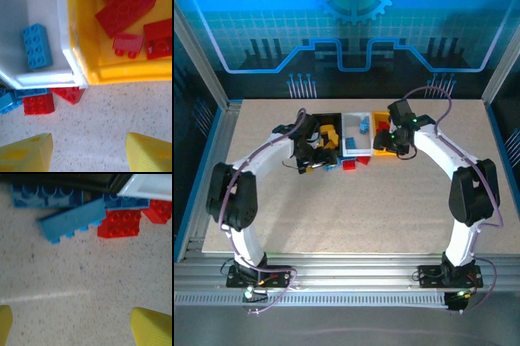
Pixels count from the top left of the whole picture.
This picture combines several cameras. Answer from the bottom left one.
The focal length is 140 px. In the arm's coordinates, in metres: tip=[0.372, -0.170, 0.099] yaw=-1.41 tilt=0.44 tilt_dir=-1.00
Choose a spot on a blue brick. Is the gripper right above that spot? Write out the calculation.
Blue brick: at (72, 219)
Spot straight below the gripper: (42, 270)
Gap right in the image ~ 0.024 m
Gap up in the image ~ 0.058 m
Image right, in the arm's axes = (cos(yaw), sin(yaw)) = (cos(-1.41), sin(-1.41)) = (0.160, -0.987)
Image up, in the arm's axes = (-sin(yaw), cos(yaw)) = (0.987, 0.160)
Move = gap right * image right + gap up * image up = 0.024 * (0.160, -0.987) + 0.058 * (0.987, 0.160) = (0.061, -0.014) m
Goal = tip + move = (0.372, -0.170) + (0.061, -0.014) = (0.433, -0.184) m
Distance to move = sqrt(0.061**2 + (-0.014)**2) = 0.063 m
Lined up (within 0.02 m)? 0.063 >= 0.02, so no
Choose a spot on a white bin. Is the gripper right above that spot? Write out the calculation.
White bin: at (157, 188)
Spot straight below the gripper: (42, 270)
Gap right in the image ~ 0.113 m
Gap up in the image ~ 0.087 m
Image right, in the arm's axes = (cos(yaw), sin(yaw)) = (cos(-1.41), sin(-1.41)) = (0.160, -0.987)
Image up, in the arm's axes = (-sin(yaw), cos(yaw)) = (0.987, 0.160)
Move = gap right * image right + gap up * image up = 0.113 * (0.160, -0.987) + 0.087 * (0.987, 0.160) = (0.104, -0.098) m
Goal = tip + move = (0.372, -0.170) + (0.104, -0.098) = (0.476, -0.268) m
Distance to move = sqrt(0.104**2 + (-0.098)**2) = 0.143 m
Lined up (within 0.02 m)? 0.143 >= 0.02, so no
